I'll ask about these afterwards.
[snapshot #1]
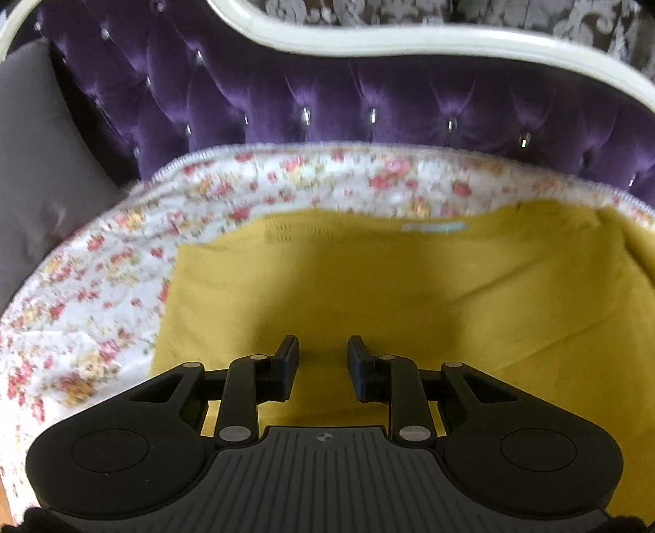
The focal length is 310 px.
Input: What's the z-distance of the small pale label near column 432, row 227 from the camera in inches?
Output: 9.2 inches
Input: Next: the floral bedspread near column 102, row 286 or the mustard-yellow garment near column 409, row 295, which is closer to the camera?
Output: the mustard-yellow garment
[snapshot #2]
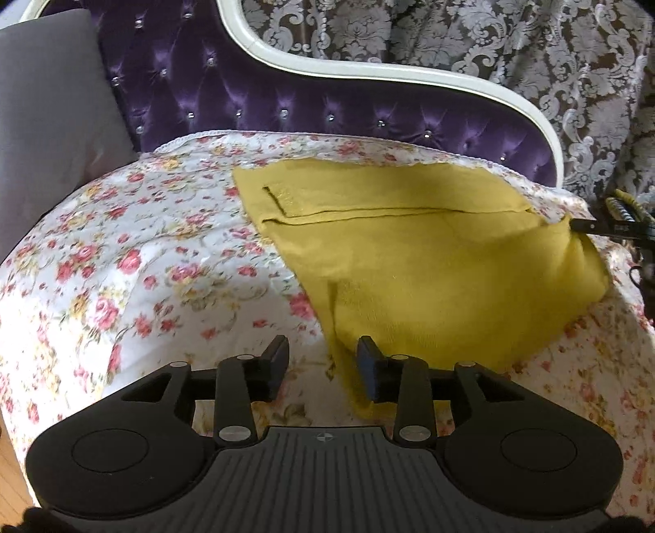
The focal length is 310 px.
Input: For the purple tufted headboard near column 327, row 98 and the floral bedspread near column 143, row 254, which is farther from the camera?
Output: the purple tufted headboard
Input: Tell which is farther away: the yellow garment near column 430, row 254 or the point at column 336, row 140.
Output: the point at column 336, row 140
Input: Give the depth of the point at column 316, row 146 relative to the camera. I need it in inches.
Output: 19.0 inches
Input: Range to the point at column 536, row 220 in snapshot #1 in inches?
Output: 9.0 inches
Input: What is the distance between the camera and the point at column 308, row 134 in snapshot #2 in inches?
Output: 20.4 inches
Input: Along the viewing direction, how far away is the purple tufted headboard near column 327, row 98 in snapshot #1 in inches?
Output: 13.6 inches
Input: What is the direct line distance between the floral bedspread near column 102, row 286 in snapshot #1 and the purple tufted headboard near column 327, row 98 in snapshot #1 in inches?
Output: 13.3 inches
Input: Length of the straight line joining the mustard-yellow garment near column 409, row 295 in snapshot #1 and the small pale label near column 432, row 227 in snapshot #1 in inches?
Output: 3.1 inches
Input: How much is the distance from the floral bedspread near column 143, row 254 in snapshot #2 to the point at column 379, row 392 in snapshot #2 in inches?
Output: 8.9 inches
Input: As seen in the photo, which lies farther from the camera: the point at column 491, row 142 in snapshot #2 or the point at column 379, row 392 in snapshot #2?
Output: the point at column 491, row 142 in snapshot #2
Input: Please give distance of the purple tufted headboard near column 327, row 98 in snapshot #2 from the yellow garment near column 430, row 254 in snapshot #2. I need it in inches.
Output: 16.3 inches
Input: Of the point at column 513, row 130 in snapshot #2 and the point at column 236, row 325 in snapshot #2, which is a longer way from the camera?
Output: the point at column 513, row 130 in snapshot #2
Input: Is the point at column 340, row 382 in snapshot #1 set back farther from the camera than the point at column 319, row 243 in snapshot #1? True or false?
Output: false
